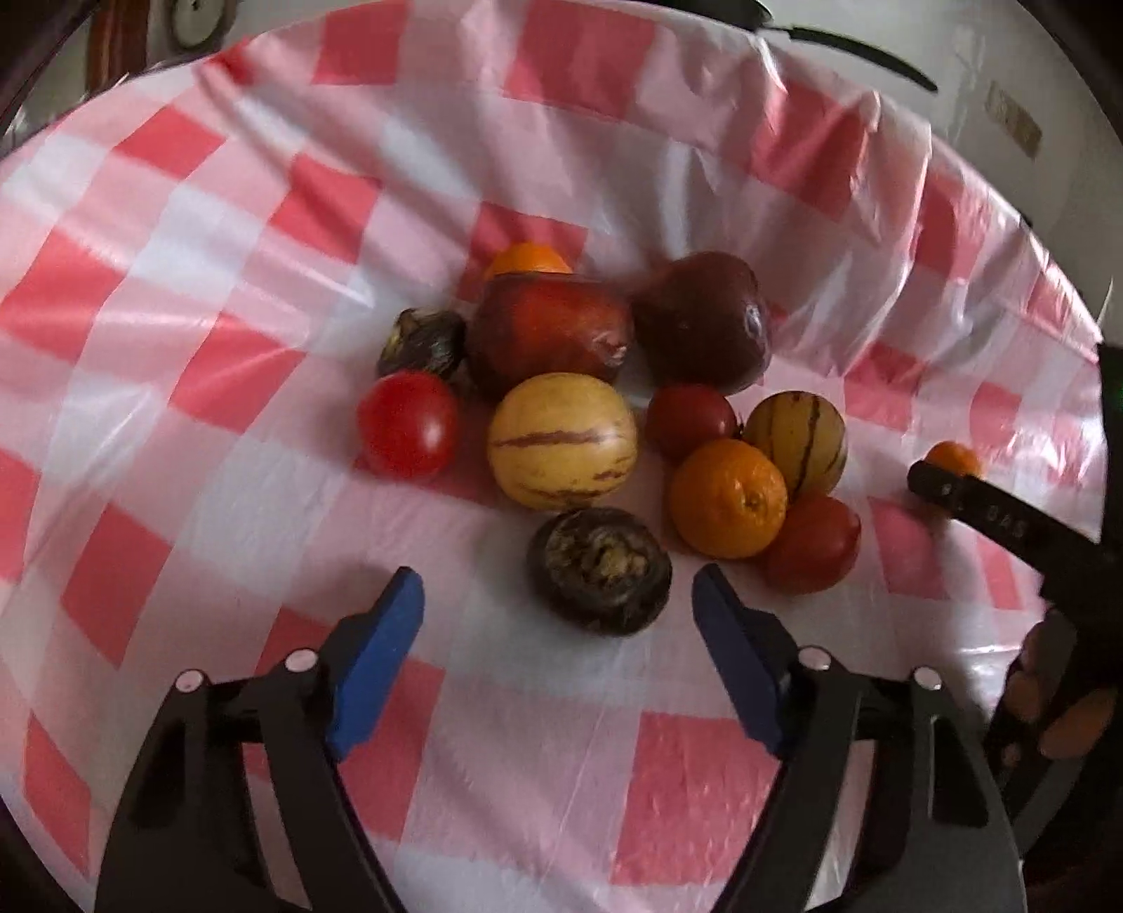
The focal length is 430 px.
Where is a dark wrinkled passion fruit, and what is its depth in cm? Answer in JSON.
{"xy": [602, 572], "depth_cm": 11.2}
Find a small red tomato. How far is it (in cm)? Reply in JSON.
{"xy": [407, 416], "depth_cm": 12.6}
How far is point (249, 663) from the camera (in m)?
0.09
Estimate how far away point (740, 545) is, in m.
0.13
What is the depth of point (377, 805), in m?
0.08
